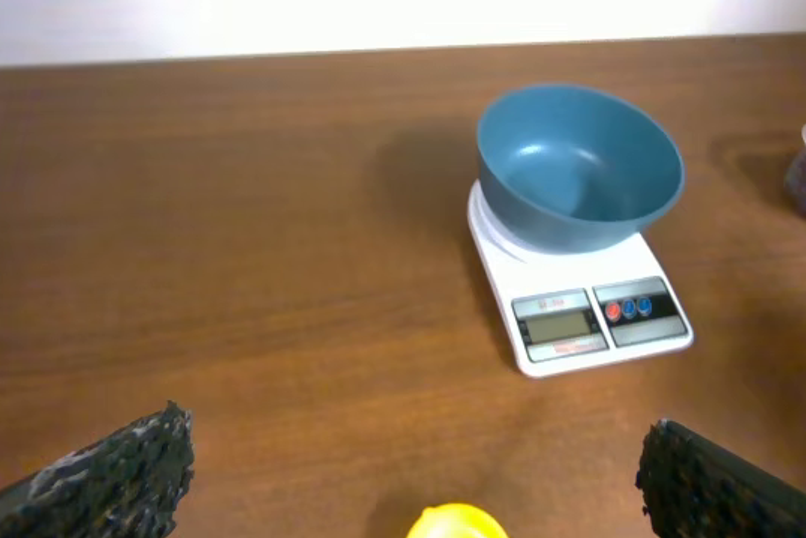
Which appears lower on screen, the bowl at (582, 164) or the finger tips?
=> In the shot, the finger tips appear lower than the bowl at (582, 164).
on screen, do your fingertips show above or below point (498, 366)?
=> The fingertips appear below point (498, 366) in the 2D image.
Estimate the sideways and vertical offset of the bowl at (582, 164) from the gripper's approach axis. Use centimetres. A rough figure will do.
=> The sideways and vertical offset from the gripper's axis to the bowl at (582, 164) is 15 centimetres to the right and 4 centimetres down.
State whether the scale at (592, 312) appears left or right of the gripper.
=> Right, no doubt.
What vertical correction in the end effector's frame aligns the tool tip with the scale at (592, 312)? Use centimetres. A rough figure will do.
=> The up/down offset of the scale at (592, 312) from the tool axis, in the tool frame, is 13 centimetres down.
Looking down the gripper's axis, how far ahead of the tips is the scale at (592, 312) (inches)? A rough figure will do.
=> Roughly 11 inches ahead of the tips.
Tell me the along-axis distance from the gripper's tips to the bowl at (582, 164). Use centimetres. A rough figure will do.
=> 39 centimetres or so.
